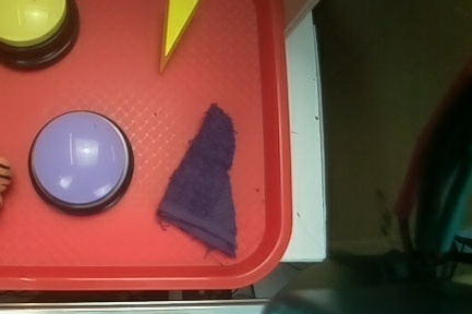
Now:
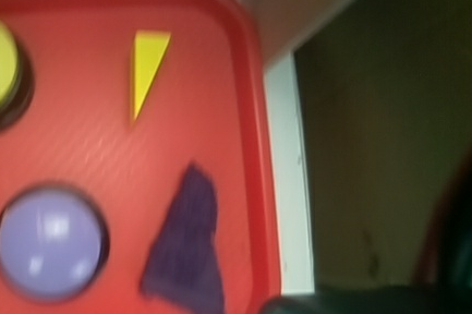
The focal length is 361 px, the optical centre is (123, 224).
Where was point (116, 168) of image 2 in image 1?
[144, 106]
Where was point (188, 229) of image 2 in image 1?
[206, 165]
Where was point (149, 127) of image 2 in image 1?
[177, 73]
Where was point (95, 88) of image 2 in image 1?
[131, 37]
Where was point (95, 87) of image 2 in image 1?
[131, 36]
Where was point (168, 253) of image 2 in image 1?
[186, 185]
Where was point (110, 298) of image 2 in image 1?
[129, 221]
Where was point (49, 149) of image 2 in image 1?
[86, 85]
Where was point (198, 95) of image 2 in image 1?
[224, 49]
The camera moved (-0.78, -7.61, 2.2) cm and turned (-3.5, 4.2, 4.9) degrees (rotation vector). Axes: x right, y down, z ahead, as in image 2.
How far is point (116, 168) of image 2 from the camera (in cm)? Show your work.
Same point in image 1: (144, 106)
Lens distortion: small
Corrected for the turn = (144, 106) rotated by (3.5, -4.2, -4.9) degrees = (106, 81)
Shift in y = 81 − 168 = -87 px
Pixels from centre = 81 − 224 = -143 px
Depth = (focal length × move down − pixels from centre × move ahead) ÷ shift = (361 × (-7.61) − (-143) × 2.2) ÷ (-87) = (-2747.21 − (-314.6)) ÷ (-87) = -2432.61 ÷ (-87) = 28.0 cm
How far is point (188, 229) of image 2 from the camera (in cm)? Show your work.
Same point in image 1: (206, 165)
Lens distortion: small
Corrected for the turn = (206, 165) rotated by (3.5, -4.2, -4.9) degrees = (173, 137)
Shift in y = 137 − 229 = -92 px
Pixels from centre = 137 − 224 = -87 px
Depth = (focal length × move down − pixels from centre × move ahead) ÷ shift = (361 × (-7.61) − (-87) × 2.2) ÷ (-92) = (-2747.21 − (-191.4)) ÷ (-92) = -2555.81 ÷ (-92) = 27.8 cm
